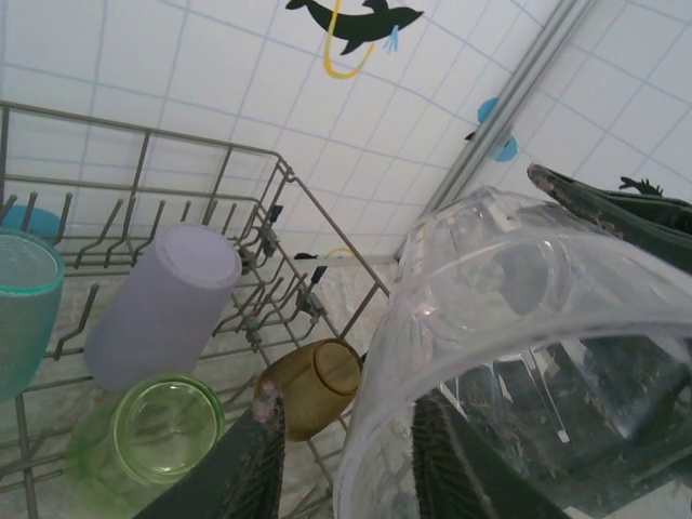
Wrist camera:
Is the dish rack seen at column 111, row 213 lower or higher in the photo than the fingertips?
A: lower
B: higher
B: higher
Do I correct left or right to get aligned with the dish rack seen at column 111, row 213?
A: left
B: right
A: left
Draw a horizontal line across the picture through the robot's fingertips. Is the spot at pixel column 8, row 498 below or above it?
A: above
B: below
B: below
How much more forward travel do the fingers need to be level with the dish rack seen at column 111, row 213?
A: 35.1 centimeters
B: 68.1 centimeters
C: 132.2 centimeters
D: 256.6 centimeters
A: 35.1 centimeters
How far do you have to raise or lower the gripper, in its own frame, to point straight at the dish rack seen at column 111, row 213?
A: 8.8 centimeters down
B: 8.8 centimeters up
A: 8.8 centimeters down
